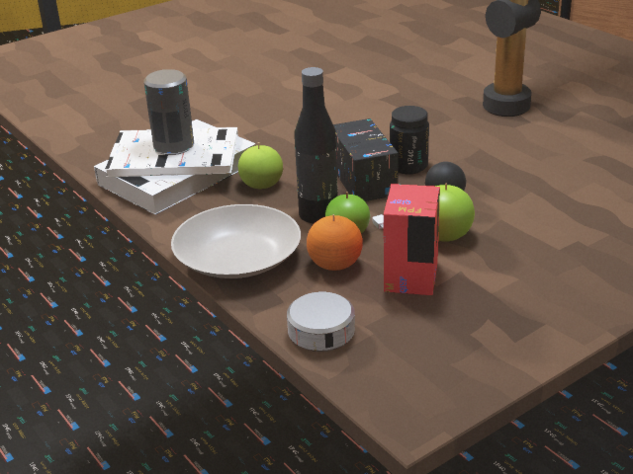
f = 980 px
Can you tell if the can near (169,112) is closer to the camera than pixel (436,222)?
Nope
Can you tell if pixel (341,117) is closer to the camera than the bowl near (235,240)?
Nope
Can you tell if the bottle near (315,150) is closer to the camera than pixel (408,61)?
Yep
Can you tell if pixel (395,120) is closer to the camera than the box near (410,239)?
Nope
